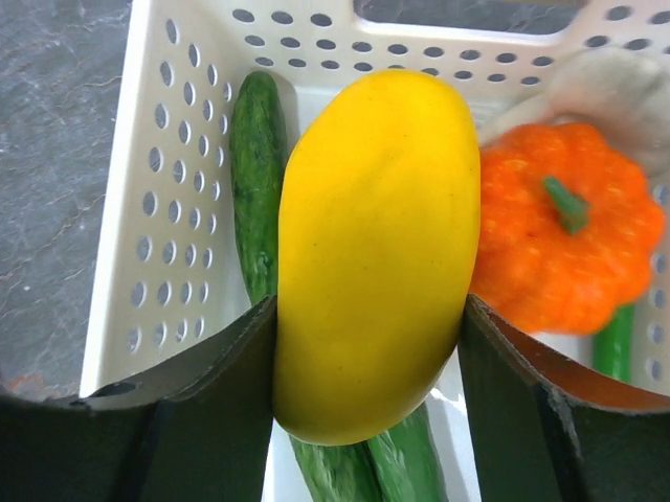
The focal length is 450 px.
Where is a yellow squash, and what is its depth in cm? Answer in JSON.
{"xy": [378, 208], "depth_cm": 11.5}
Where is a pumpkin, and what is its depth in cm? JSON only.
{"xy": [561, 230], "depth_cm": 15.7}
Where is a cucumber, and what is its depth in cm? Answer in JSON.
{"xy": [258, 157], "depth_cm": 19.0}
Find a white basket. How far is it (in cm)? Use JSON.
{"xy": [148, 225], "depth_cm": 14.7}
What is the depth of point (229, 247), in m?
0.209
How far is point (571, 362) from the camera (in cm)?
8.9
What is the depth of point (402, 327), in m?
0.118
